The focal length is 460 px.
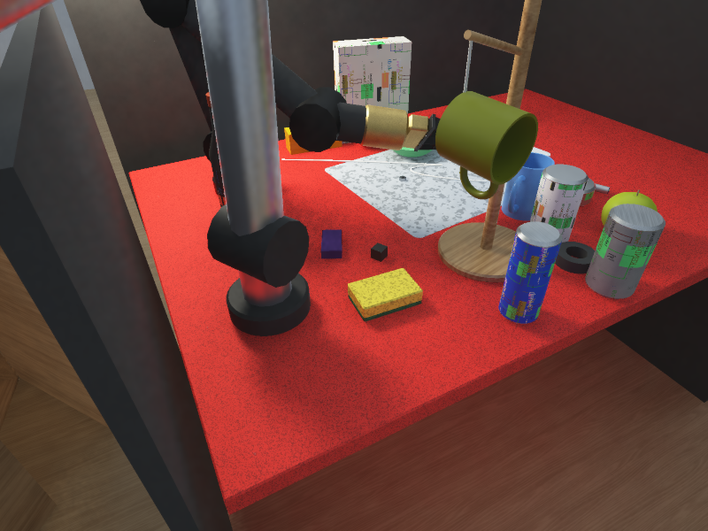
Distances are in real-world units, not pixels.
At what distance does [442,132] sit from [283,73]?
0.320 metres

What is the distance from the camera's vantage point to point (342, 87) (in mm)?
1031

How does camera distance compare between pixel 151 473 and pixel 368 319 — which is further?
pixel 368 319

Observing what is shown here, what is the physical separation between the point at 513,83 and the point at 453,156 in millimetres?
145

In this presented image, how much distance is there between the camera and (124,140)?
1049 mm

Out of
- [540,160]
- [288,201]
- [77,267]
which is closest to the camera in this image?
[77,267]

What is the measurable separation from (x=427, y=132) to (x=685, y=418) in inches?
41.31

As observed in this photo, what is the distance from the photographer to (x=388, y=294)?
63.1cm

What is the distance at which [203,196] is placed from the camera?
0.918 m

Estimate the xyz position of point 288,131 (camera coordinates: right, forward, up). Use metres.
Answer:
(-0.150, 1.054, 0.309)

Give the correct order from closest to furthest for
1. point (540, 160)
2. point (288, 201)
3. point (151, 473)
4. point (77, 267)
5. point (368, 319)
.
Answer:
point (77, 267)
point (151, 473)
point (368, 319)
point (540, 160)
point (288, 201)

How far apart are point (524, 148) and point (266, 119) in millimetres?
294

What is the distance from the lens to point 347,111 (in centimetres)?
71.3

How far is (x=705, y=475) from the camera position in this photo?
3.465ft

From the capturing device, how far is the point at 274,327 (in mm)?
596

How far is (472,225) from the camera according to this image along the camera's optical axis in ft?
2.584

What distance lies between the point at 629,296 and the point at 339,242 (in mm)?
433

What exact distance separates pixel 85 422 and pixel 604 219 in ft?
4.260

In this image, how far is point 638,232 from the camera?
22.88 inches

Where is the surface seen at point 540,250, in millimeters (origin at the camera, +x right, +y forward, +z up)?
(219, 539, 17)

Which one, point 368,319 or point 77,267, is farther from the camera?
point 368,319

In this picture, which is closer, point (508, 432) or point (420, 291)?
point (420, 291)

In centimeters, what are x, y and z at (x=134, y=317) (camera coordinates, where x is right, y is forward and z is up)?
(-22.9, 47.9, -5.4)
